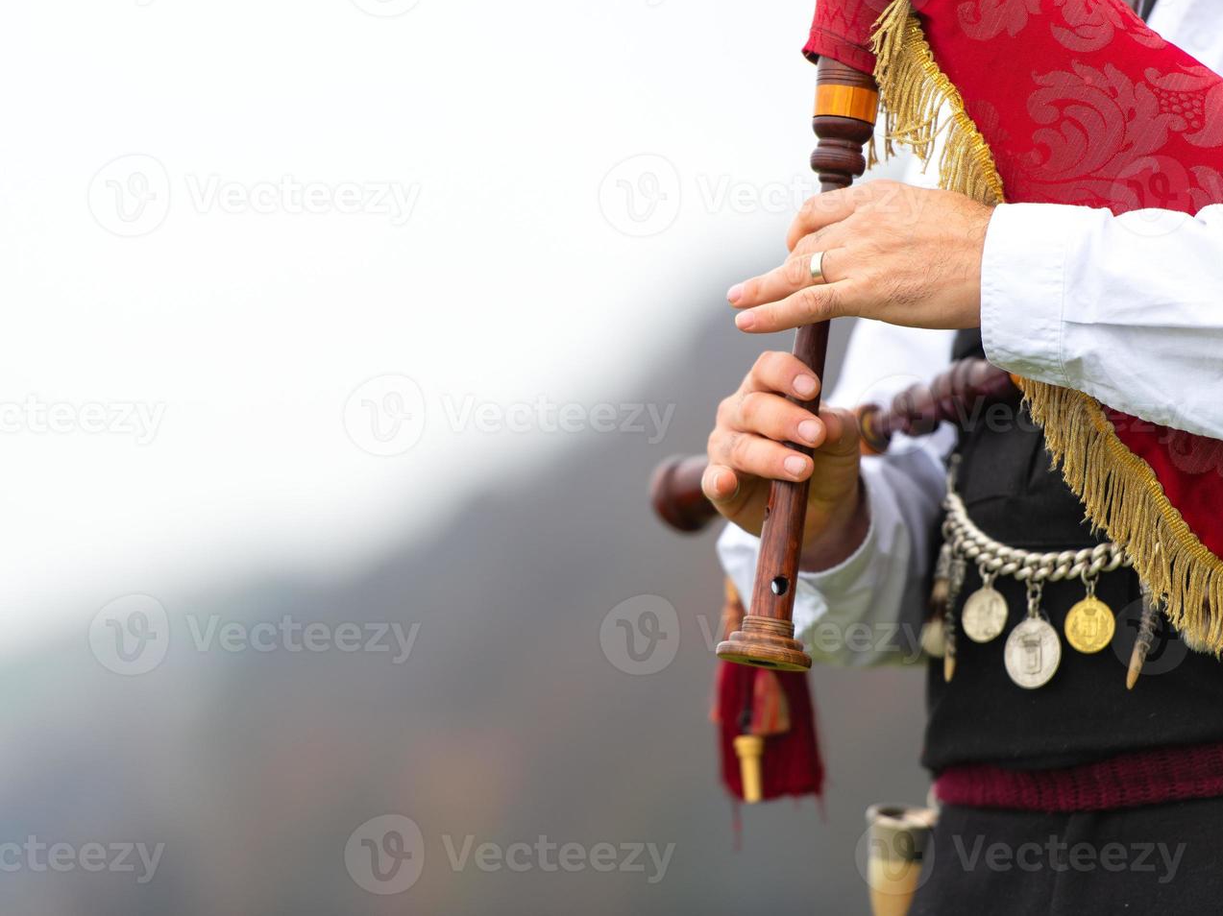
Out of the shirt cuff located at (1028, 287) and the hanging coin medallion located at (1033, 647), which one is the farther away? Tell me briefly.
The hanging coin medallion, by depth.
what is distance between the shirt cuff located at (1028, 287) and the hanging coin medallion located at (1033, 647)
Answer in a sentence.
My estimate is 11 inches.
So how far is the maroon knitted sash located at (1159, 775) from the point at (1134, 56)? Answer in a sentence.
They're about 16 inches apart.
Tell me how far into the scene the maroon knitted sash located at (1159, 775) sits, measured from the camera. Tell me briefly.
Estimated at 45 inches.
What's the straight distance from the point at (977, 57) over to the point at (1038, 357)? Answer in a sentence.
They're about 7 inches apart.
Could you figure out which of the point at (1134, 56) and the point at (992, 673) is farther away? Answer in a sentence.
My answer is the point at (992, 673).
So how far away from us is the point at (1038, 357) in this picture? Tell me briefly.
Looks like 40 inches.
